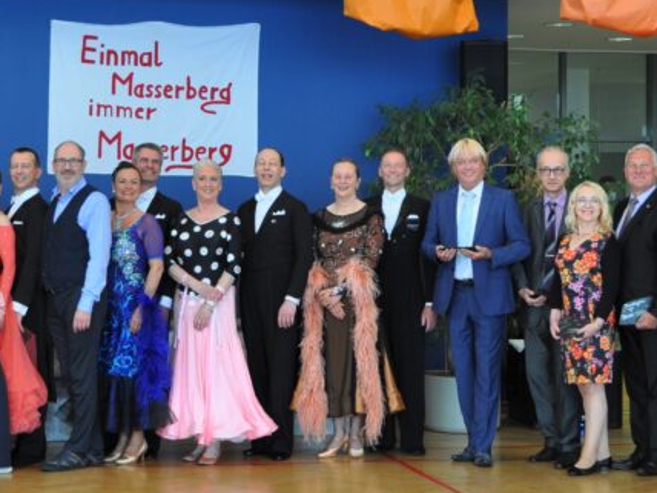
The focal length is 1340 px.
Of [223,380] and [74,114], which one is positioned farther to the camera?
[74,114]

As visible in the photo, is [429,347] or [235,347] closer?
[235,347]

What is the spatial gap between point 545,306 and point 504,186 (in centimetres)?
147

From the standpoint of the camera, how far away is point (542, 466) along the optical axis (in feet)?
22.1

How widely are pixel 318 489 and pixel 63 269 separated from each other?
156 centimetres

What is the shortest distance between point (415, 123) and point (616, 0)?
131 cm

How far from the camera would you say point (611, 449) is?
7.41 m

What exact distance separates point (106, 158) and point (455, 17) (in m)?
2.21

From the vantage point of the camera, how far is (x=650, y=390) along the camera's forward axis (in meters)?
6.55

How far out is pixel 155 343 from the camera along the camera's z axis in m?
6.46

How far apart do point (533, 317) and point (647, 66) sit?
5.91 m

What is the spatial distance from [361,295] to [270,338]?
0.51 meters

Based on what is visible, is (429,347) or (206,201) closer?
(206,201)

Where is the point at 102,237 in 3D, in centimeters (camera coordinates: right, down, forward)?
(-106, -4, 622)

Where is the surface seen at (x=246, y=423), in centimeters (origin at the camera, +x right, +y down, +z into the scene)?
(-40, 86, 654)

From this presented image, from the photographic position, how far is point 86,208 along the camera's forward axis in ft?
20.3

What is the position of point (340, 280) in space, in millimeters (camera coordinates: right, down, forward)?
(53, 166, 6667)

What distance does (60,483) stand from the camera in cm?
593

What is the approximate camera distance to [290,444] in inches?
266

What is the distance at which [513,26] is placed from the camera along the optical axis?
1003 cm

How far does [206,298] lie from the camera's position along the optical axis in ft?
21.1
